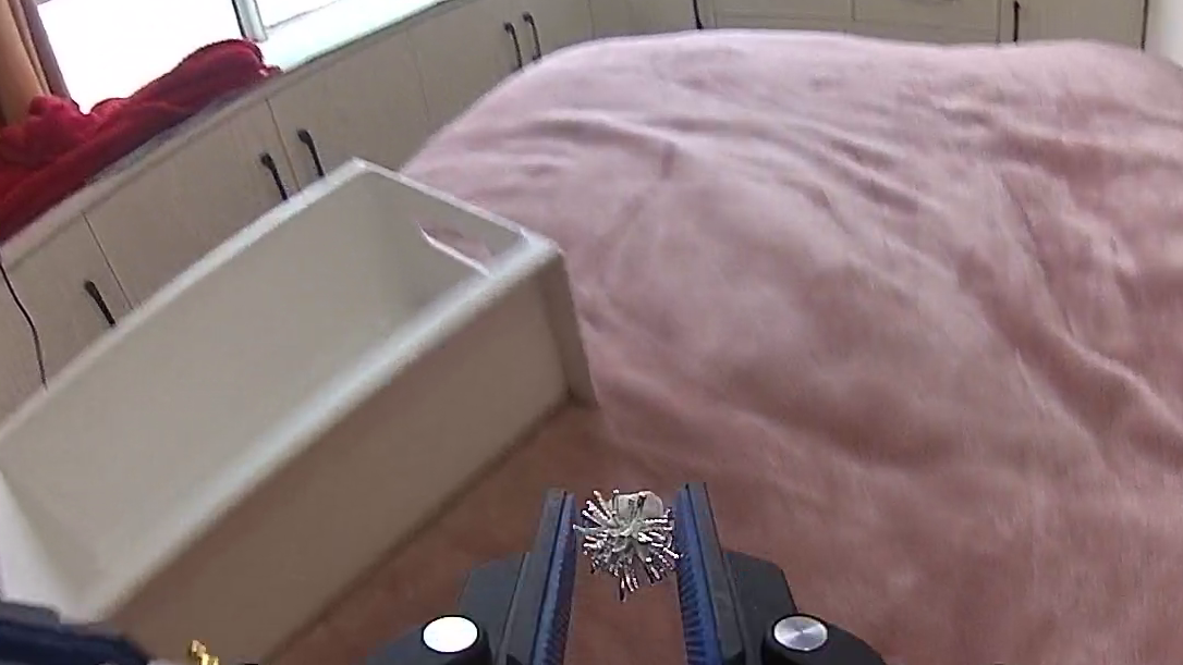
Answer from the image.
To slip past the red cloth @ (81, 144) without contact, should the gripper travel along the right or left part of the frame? right
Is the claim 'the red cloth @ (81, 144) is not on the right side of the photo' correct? yes
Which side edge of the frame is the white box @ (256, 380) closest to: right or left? left
